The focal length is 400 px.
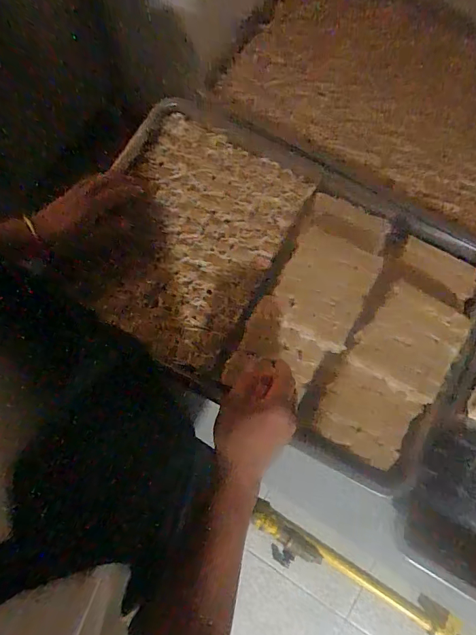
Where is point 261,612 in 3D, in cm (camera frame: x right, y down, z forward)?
(7.4, 93.0, 125.1)

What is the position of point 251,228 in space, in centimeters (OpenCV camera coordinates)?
(2.2, -14.0, 62.3)

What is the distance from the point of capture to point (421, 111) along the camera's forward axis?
2.248ft

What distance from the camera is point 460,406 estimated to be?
57.9 centimetres

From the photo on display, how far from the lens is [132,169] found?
63.0 centimetres

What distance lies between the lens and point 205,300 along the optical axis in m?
0.59

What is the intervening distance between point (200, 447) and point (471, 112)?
0.69 metres

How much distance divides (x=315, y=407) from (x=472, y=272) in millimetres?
315

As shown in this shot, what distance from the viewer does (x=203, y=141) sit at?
66.5 centimetres

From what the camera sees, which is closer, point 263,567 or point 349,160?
point 349,160

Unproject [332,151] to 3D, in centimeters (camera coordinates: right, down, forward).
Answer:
(15.7, -27.6, 65.8)

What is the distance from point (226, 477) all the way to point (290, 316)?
9.39 inches

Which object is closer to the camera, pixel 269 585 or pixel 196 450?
pixel 196 450

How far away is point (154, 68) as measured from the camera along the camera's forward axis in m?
0.61

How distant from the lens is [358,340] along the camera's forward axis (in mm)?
552

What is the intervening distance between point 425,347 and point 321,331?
14.2 cm

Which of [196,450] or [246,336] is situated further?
[246,336]

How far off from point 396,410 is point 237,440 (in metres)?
0.25

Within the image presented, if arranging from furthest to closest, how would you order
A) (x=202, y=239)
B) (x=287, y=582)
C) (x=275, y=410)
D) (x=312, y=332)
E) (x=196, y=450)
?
(x=287, y=582) → (x=202, y=239) → (x=312, y=332) → (x=196, y=450) → (x=275, y=410)

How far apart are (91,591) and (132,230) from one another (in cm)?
48.7

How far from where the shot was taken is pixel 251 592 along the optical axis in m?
1.28

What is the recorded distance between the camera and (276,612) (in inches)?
49.19

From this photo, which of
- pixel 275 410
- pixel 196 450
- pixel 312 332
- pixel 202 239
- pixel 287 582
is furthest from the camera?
pixel 287 582
